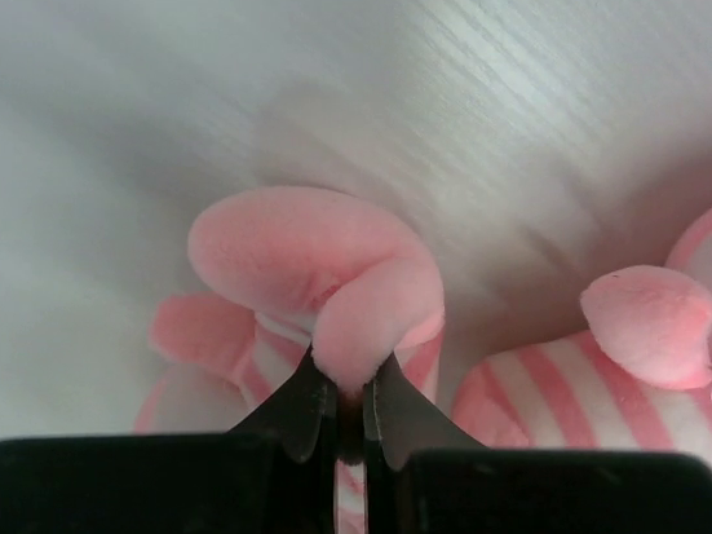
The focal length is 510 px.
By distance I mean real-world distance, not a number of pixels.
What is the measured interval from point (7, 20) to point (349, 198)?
4.60 inches

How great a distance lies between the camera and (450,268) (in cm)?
19.1

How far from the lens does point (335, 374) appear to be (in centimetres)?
10.6

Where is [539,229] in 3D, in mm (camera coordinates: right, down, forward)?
(65, -13, 181)

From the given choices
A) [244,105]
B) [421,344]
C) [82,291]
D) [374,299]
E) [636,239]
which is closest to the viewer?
[374,299]

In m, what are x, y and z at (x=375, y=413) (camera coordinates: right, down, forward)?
(0.003, 0.025, 0.087)

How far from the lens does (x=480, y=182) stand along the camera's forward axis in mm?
173

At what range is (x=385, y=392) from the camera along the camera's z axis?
96 millimetres

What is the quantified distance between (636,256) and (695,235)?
0.128 ft

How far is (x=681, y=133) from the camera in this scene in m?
0.161

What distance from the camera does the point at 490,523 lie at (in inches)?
1.19

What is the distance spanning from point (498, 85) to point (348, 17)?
0.049 meters

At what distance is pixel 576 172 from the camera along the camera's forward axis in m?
0.169

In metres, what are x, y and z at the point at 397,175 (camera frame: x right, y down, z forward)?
(0.014, -0.031, 0.172)

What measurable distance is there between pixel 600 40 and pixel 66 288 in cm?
21.1

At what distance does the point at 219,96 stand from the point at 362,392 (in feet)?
0.359

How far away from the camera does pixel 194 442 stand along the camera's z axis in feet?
0.112

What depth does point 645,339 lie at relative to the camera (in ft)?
0.438

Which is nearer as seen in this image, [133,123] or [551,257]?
[133,123]

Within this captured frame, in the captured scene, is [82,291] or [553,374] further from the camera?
[82,291]

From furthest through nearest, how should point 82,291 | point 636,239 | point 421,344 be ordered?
point 82,291 > point 636,239 > point 421,344

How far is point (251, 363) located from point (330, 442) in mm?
87

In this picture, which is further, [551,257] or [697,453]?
[551,257]
